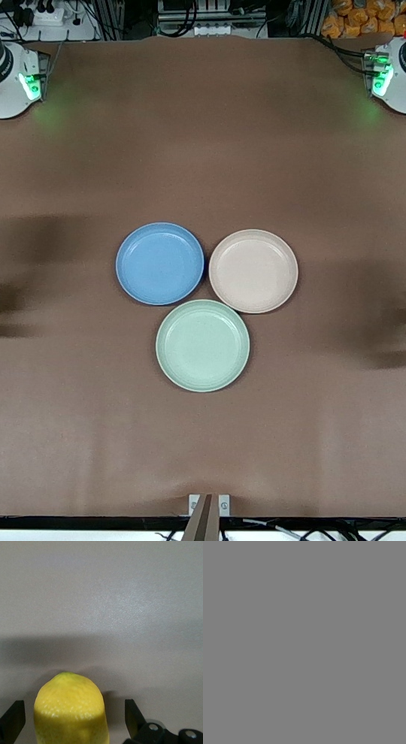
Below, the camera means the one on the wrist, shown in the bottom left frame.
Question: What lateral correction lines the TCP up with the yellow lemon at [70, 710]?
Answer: left 1 mm

